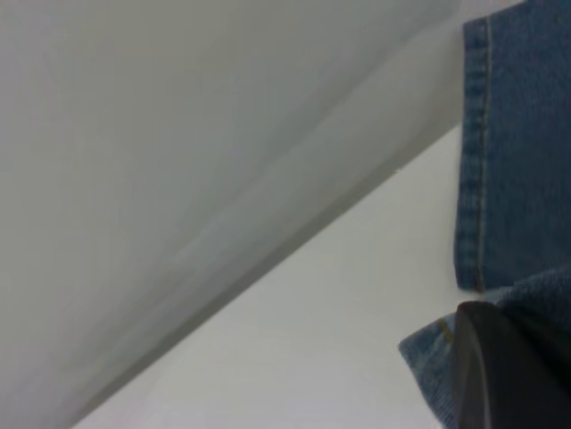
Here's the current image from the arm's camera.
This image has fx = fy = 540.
Q: Please tell me whether the spot at pixel x=293, y=66 or the spot at pixel x=516, y=139 is farther from the camera.
1. the spot at pixel x=293, y=66
2. the spot at pixel x=516, y=139
A: 1
Q: Tell me how far it is between the spot at pixel x=331, y=328 and the spot at pixel x=503, y=314.
1. 58 cm
2. 275 cm
3. 27 cm
4. 126 cm
A: 3
Q: Between the spot at pixel x=516, y=139 and the spot at pixel x=264, y=313, how far is it?
1. 21 cm
2. 78 cm
3. 40 cm
4. 11 cm
A: 1
Q: What is the depth value of the spot at pixel x=359, y=176?
1. 42 cm
2. 24 cm
3. 73 cm
A: 1
Q: Figure out whether the spot at pixel x=503, y=314 or the spot at pixel x=264, y=313 is nearer the camera.
1. the spot at pixel x=264, y=313
2. the spot at pixel x=503, y=314
A: 2
Q: How far is the spot at pixel x=293, y=66 located from the spot at pixel x=359, y=176?
1. 5 cm
2. 10 cm
3. 3 cm
A: 2
Q: What's the range from the camera to the spot at pixel x=54, y=89?
1. 54 cm
2. 24 cm
3. 16 cm
4. 36 cm
A: 4
Q: If I'm looking through this camera, how far away is the spot at pixel x=331, y=328?
1. 24 cm
2. 38 cm
A: 2
